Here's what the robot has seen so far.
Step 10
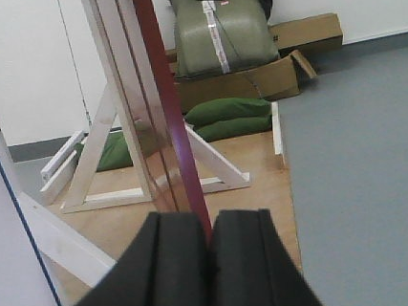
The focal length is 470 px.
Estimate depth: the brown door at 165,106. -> 1.0 meters
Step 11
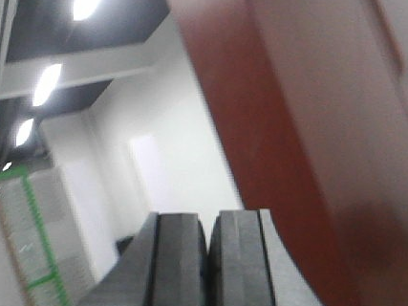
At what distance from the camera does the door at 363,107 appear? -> 0.3 meters
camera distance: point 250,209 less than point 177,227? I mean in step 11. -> no
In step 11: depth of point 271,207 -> 0.3 meters
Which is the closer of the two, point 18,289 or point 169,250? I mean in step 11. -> point 169,250
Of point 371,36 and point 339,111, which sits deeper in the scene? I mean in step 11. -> point 371,36
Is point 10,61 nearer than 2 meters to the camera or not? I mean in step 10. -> no
